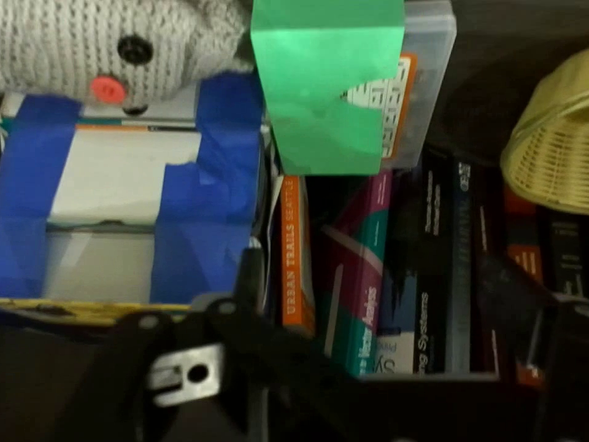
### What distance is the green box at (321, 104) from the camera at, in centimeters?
26.6

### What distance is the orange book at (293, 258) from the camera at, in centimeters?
33.6

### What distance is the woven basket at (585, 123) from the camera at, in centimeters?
37.0

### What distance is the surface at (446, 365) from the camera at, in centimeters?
35.1

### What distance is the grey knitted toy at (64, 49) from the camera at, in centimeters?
23.8

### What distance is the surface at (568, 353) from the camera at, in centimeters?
9.4

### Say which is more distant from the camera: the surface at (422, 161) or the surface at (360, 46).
surface at (422, 161)

